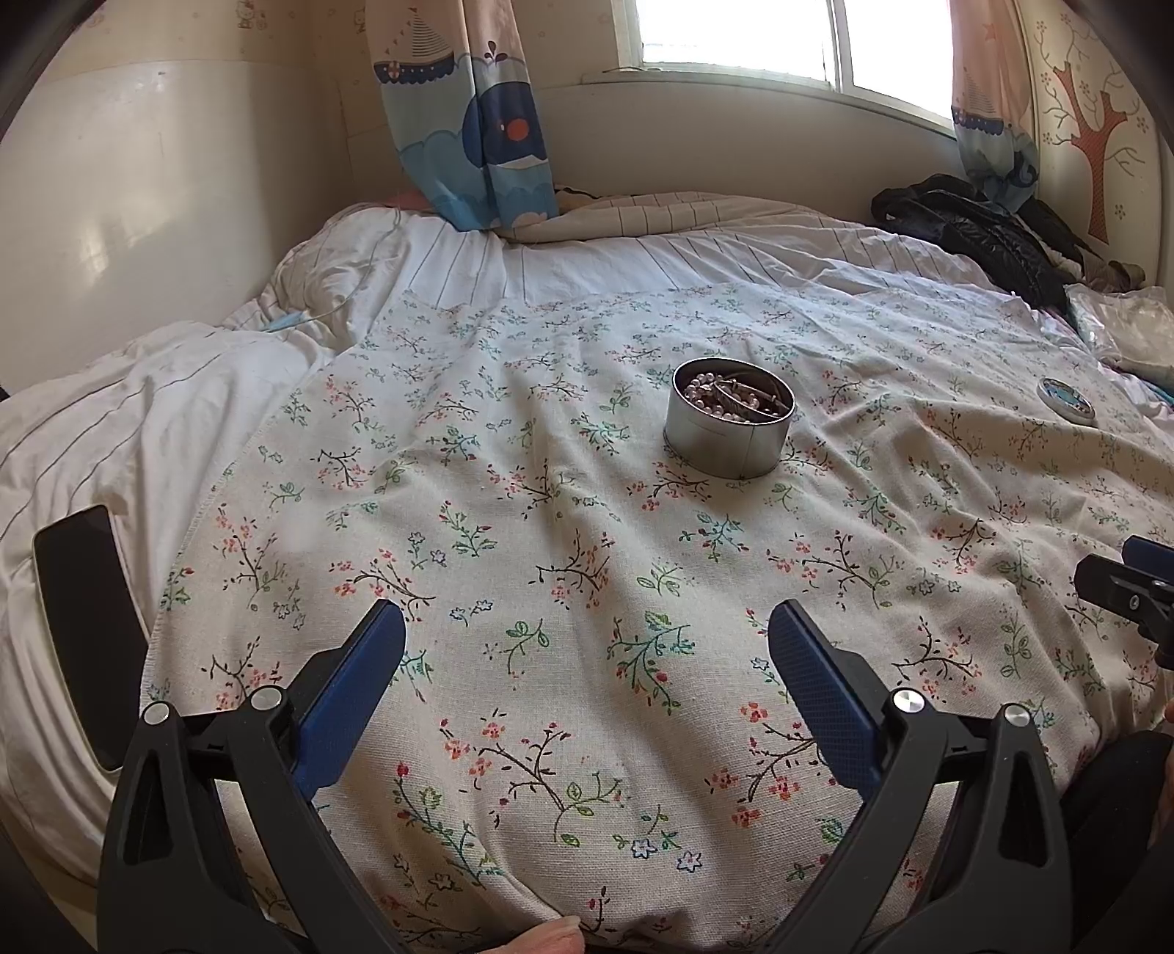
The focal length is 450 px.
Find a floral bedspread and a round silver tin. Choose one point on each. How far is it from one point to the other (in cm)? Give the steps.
Floral bedspread: at (557, 529), depth ≈ 29.2 cm
Round silver tin: at (729, 425), depth ≈ 29.8 cm
Gap across the image ≈ 13.6 cm
Depth gap = 29.8 − 29.2 = 0.6 cm
Straight-line distance = √(gap across the image² + depth gap²) = √(13.6² + 0.6²) = 13.6 cm
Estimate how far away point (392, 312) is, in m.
0.578
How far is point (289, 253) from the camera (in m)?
0.661
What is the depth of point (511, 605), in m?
0.243
